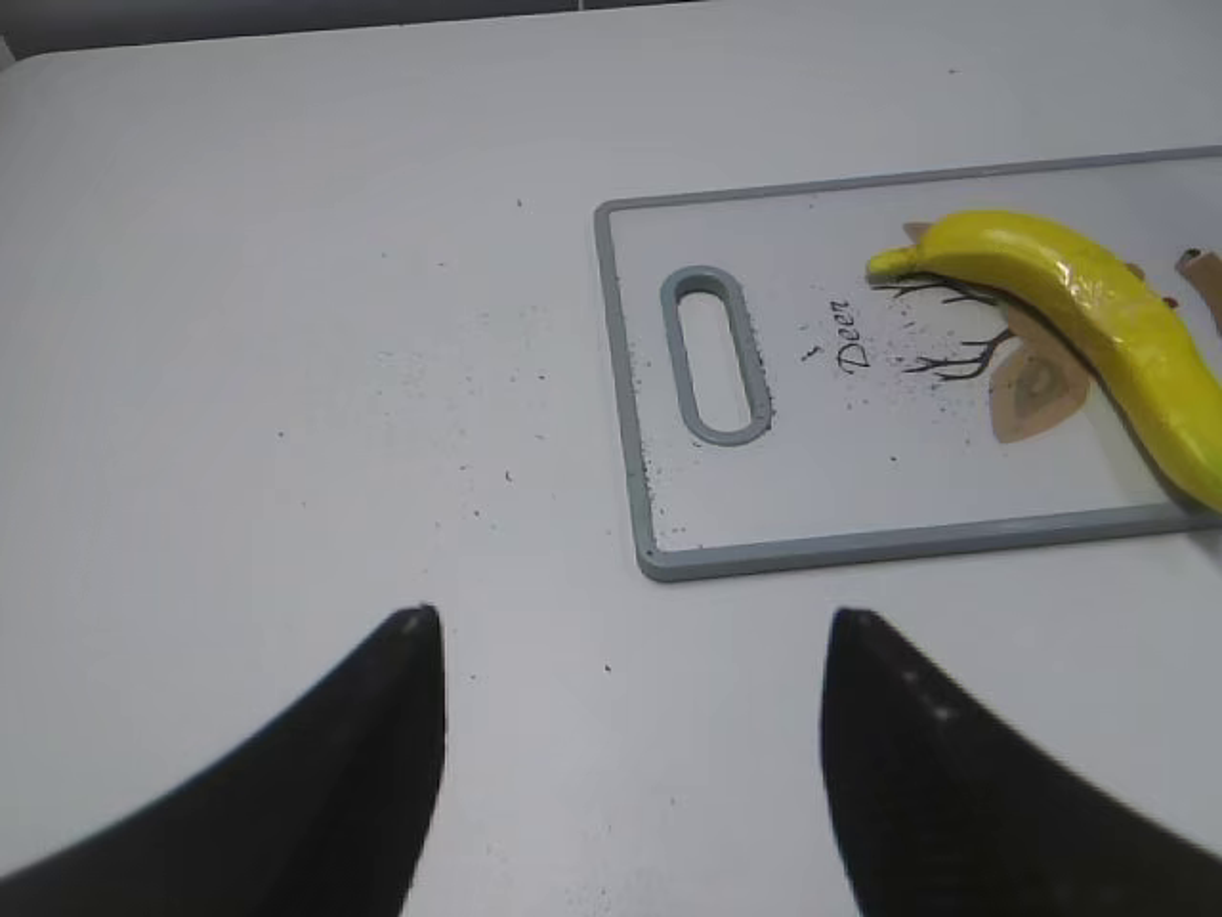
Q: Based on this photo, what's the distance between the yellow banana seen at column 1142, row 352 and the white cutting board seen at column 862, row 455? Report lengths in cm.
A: My estimate is 12.0 cm.
